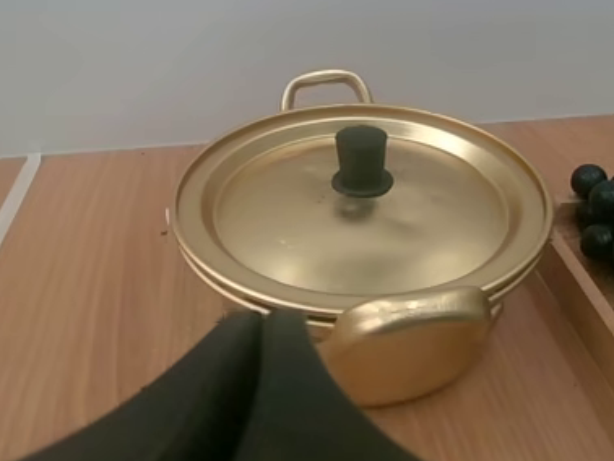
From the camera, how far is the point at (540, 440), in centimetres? 26.2 cm
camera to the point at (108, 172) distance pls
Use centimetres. 46.3 cm
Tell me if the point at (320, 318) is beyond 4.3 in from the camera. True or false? True
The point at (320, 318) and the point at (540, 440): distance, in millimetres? 112 mm
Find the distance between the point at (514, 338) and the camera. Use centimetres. 31.0 cm
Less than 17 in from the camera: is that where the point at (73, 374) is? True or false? True
